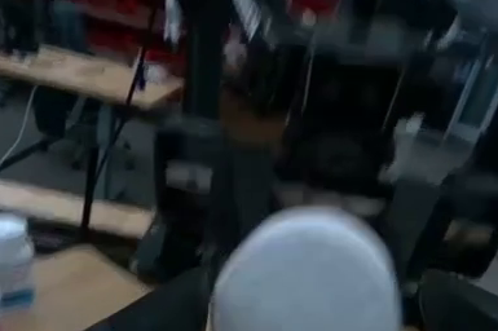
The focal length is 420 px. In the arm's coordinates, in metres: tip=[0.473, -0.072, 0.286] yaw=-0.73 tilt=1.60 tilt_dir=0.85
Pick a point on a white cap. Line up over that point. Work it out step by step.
White cap: pixel (305, 317)
Where the gripper would land: (323, 290)
Error right in the picture ≈ -0.006 m
Error up in the picture ≈ -0.015 m
Picture right, in the arm's axes = (cos(yaw), sin(yaw)) = (cos(-0.73), sin(-0.73)) = (0.745, -0.667)
Picture up, in the arm's axes = (-sin(yaw), cos(yaw)) = (0.667, 0.745)
Move = error right * picture right + error up * picture up = -0.006 * (0.745, -0.667) + (-0.015) * (0.667, 0.745) = (-0.014, -0.007) m
Target = tip + move = (0.473, -0.072) + (-0.014, -0.007) = (0.459, -0.079) m
Length of the move = sqrt((-0.014)^2 + (-0.007)^2) = 0.016 m
Lined up to begin with (within 0.02 m)? 0.016 < 0.02, so yes
